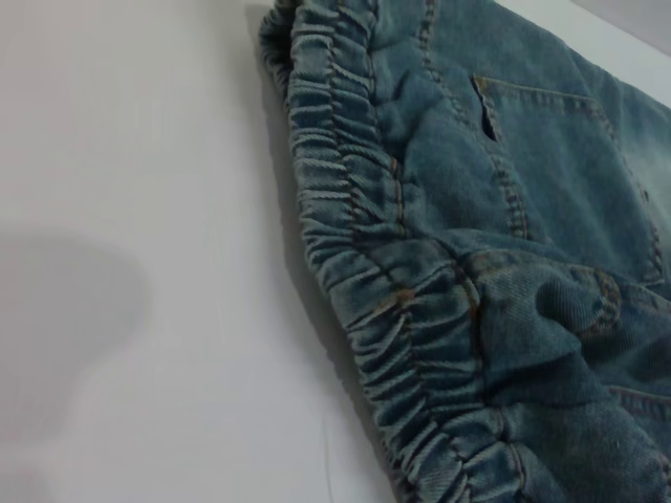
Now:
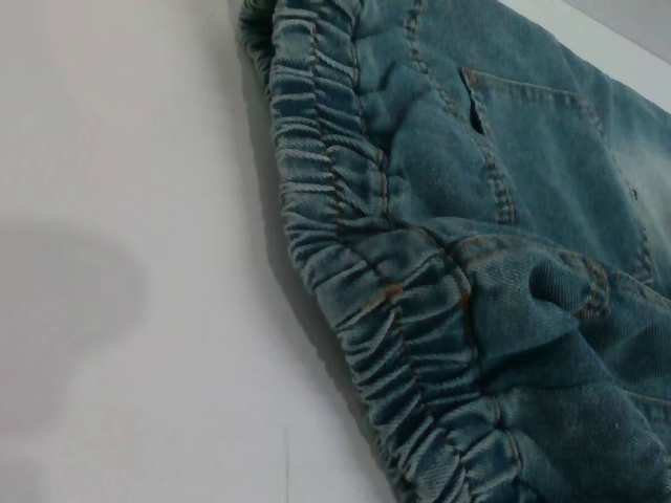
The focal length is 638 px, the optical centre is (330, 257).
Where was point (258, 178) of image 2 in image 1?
[276, 186]
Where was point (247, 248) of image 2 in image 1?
[266, 253]
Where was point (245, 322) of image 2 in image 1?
[265, 322]
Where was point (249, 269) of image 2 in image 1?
[267, 272]
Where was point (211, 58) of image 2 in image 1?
[232, 71]
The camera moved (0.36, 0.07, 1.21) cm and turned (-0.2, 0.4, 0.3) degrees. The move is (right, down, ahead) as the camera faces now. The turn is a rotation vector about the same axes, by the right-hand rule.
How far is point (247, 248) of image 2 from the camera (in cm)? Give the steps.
In image 1: (266, 253)
Lens distortion: small
Corrected for the turn = (266, 253) rotated by (0.2, -0.4, -0.3) degrees = (261, 251)
Disparity in x = 261 − 247 = 14 px
Pixels from centre = 261 − 330 = -69 px
Depth = (focal length × move right − pixels from centre × move ahead) / disparity = (638 × 0.36 − (-69) × 1.21) / 14 = (229.68 − (-83.49)) / 14 = 313.17 / 14 = 22.4 cm
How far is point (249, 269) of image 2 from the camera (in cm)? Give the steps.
In image 1: (267, 272)
Lens distortion: small
Corrected for the turn = (267, 272) rotated by (0.2, -0.4, -0.3) degrees = (263, 270)
Disparity in x = 263 − 249 = 14 px
Pixels from centre = 263 − 330 = -67 px
Depth = (focal length × move right − pixels from centre × move ahead) / disparity = (638 × 0.36 − (-67) × 1.21) / 14 = (229.68 − (-81.07)) / 14 = 310.75 / 14 = 22.2 cm
